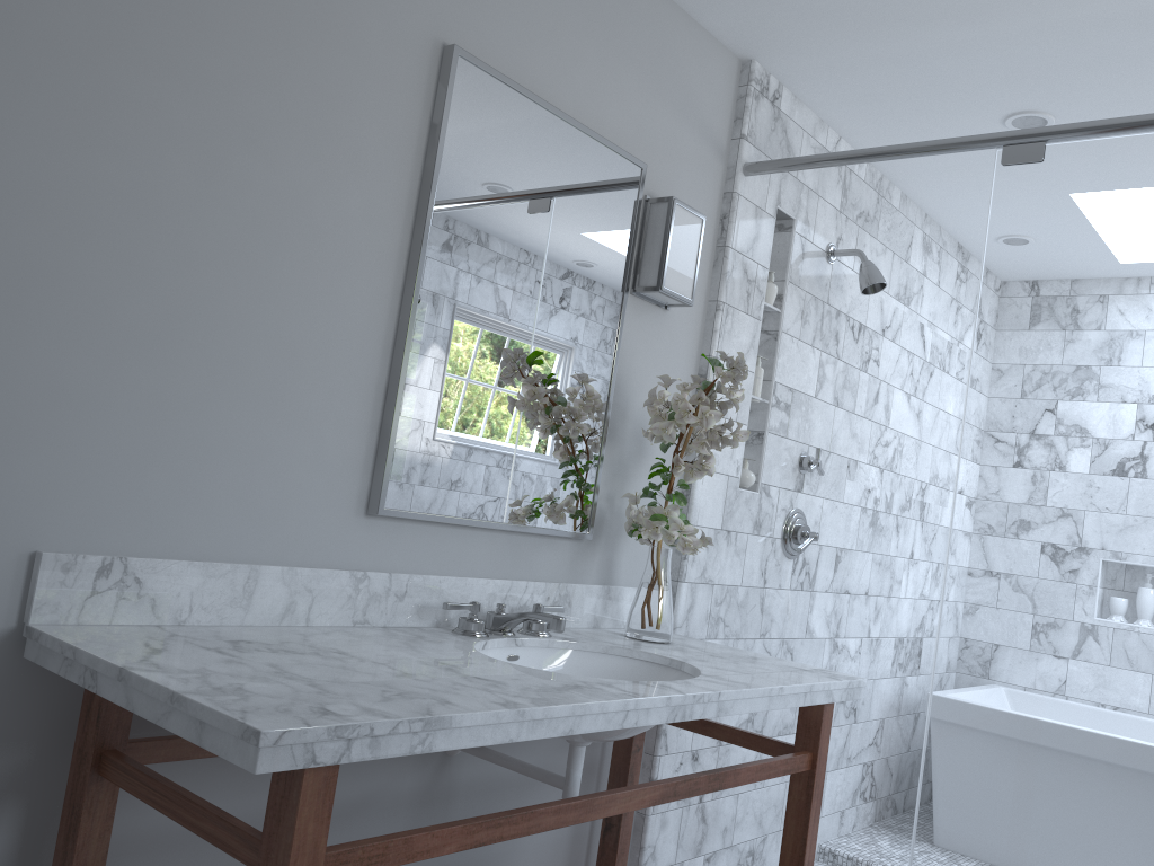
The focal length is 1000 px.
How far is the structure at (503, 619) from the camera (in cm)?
218.8
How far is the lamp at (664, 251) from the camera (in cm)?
265.7
